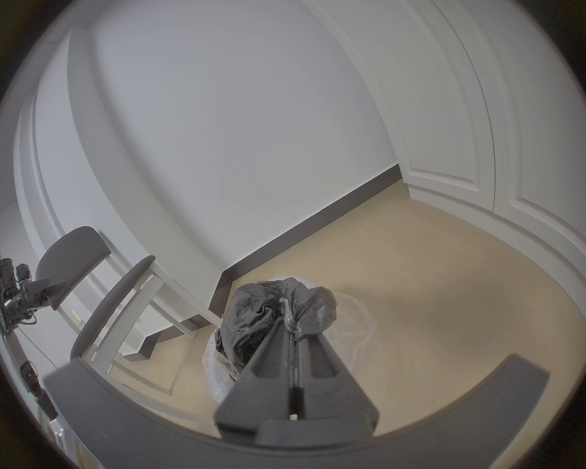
What's the distance from my viewpoint to the surface at <420, 186>?
Answer:
about 0.504 m
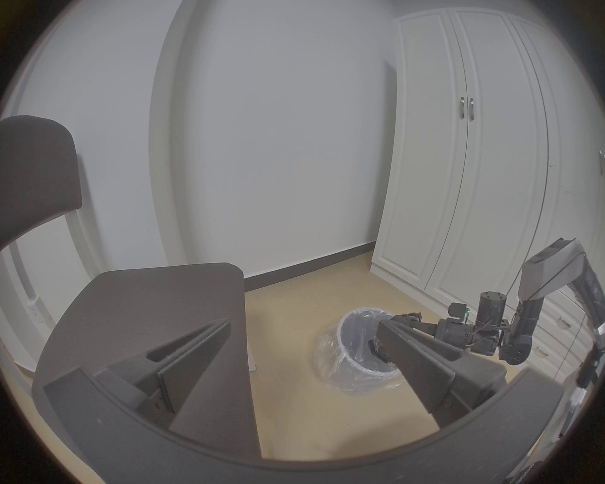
What's the distance from my viewpoint to the surface at <232, 129>?
Answer:
about 0.530 m
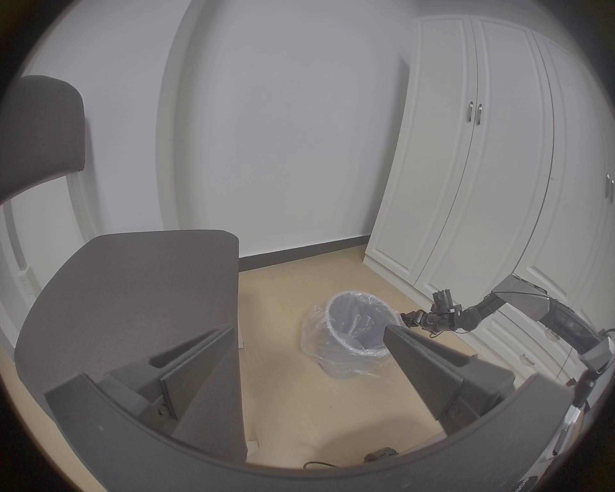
What's the distance from my viewpoint to the surface at <310, 114>?
Answer:
about 0.660 m
